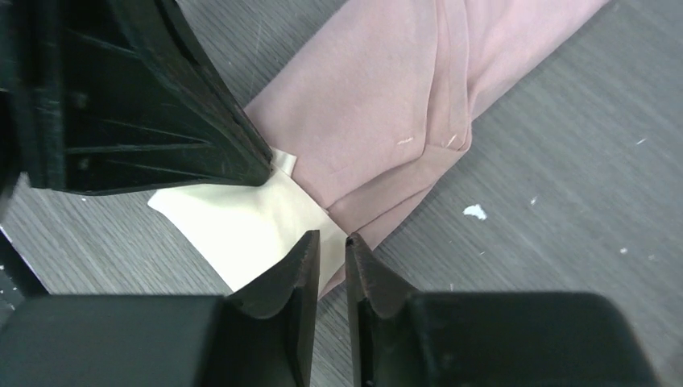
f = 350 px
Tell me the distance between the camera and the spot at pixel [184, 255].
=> 17.9 centimeters
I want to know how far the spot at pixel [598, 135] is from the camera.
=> 16.2 centimeters
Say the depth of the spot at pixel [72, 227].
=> 18.6 centimeters
